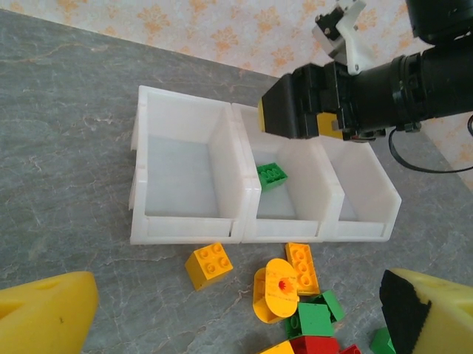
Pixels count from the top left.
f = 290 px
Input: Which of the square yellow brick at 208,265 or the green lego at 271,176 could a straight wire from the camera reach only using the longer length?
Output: the green lego
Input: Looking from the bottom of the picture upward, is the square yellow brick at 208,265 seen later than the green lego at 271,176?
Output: no
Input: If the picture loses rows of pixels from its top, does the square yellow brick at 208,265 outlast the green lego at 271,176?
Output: yes
